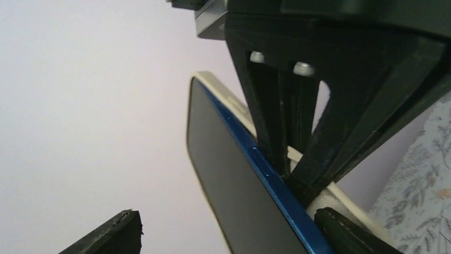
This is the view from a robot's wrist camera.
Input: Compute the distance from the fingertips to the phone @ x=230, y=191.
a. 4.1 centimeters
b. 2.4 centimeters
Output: a.
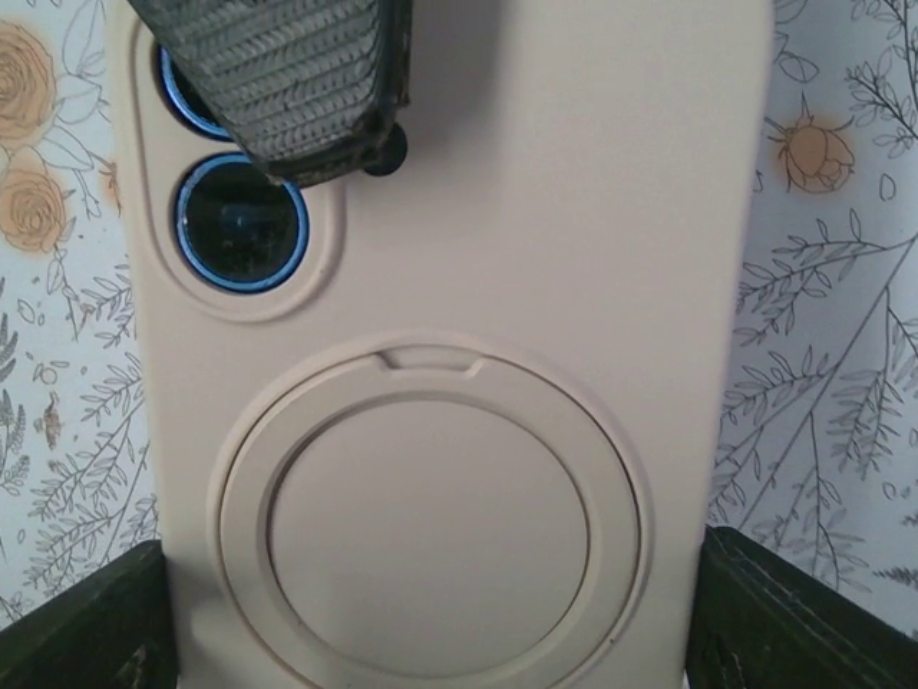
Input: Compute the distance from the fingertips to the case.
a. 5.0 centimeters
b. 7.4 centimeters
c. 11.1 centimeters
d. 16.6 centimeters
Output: a.
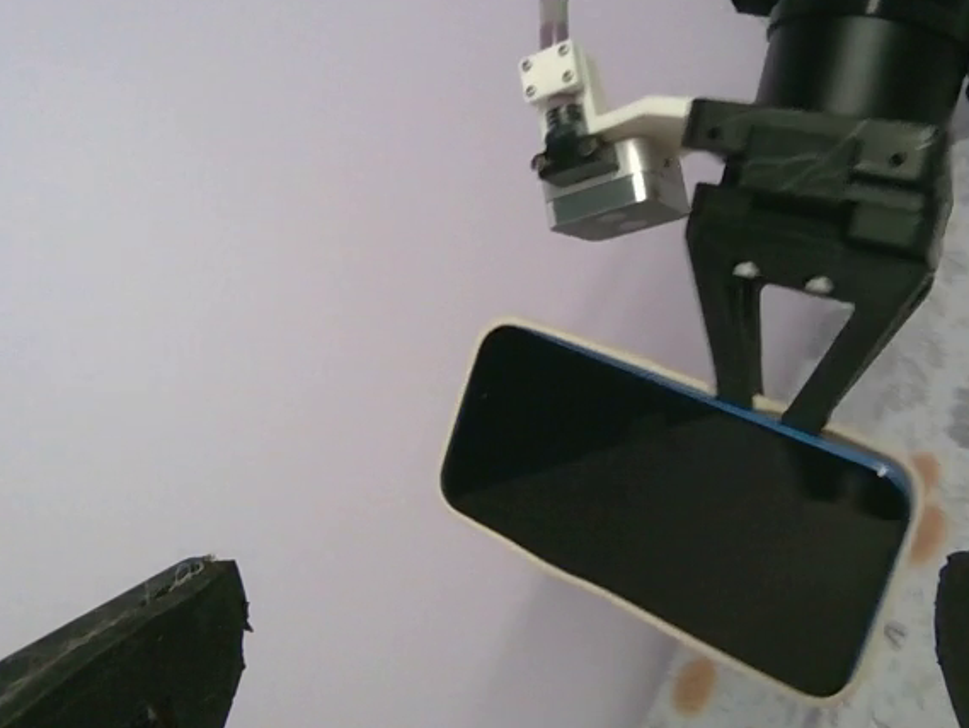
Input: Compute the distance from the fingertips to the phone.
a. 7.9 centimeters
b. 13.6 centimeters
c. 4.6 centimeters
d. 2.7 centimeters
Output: b.
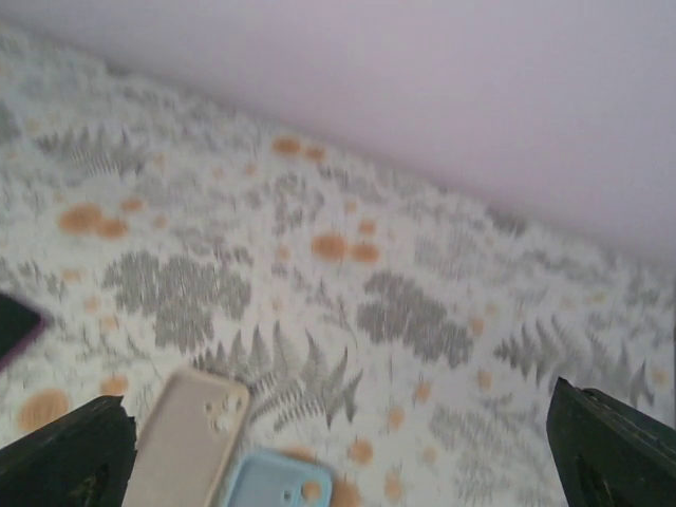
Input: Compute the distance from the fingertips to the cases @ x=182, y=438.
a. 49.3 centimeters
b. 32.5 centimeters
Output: b.
